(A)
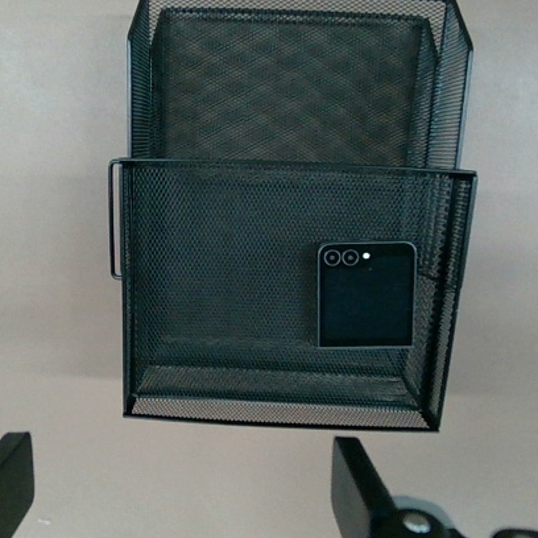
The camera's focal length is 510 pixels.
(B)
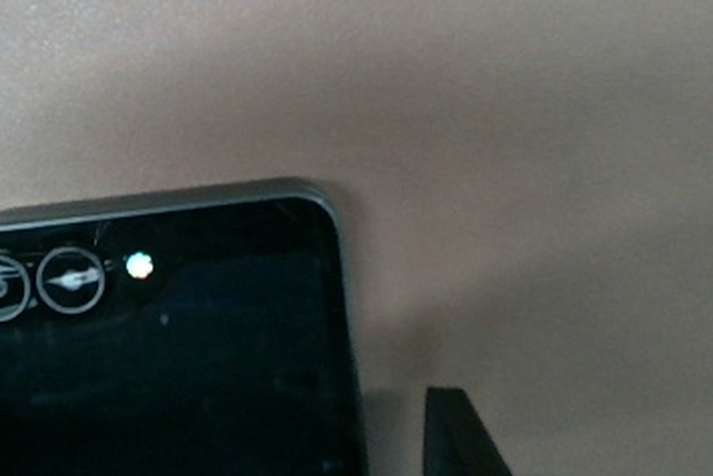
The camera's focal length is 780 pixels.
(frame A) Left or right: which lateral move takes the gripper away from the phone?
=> left
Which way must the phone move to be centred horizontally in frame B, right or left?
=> right
